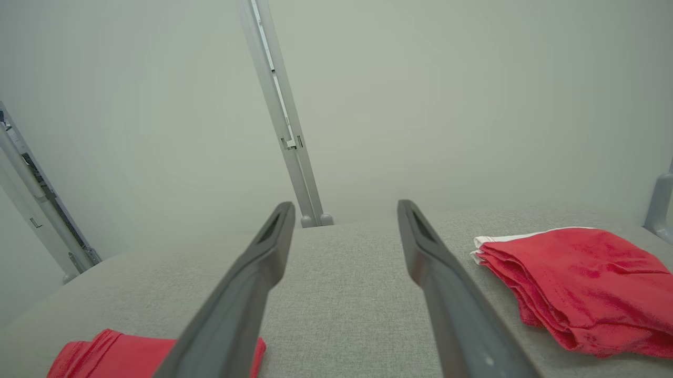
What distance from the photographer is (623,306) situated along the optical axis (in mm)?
196

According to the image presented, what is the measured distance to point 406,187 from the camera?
2.507 ft

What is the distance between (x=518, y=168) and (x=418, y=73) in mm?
369

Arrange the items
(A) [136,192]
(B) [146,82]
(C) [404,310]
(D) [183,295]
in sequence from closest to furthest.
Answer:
(C) [404,310], (D) [183,295], (B) [146,82], (A) [136,192]

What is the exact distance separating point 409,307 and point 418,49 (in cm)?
58.5

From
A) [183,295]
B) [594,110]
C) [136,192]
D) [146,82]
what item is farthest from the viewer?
[136,192]

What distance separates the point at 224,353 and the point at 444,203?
2.574ft

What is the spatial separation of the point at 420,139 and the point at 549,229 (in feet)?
1.290

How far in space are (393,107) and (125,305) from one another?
69.1cm

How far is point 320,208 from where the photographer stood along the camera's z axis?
84.5 cm

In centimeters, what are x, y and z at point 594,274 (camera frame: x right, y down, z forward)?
(25.3, 8.6, 24.4)

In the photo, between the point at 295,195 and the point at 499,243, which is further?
the point at 295,195

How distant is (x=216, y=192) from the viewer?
0.884 m

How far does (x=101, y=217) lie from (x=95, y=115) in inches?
16.89

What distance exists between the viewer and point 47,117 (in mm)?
871

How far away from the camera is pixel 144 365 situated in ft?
0.840

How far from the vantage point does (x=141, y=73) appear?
759mm

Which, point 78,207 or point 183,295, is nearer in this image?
point 183,295

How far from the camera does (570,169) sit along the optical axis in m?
0.665

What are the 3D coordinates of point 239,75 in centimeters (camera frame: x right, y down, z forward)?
(-27.1, -31.2, 72.0)

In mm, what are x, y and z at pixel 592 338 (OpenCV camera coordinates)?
(195, 116, 188)

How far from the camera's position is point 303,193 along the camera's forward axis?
835 mm

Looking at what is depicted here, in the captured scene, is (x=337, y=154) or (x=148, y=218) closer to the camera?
(x=337, y=154)
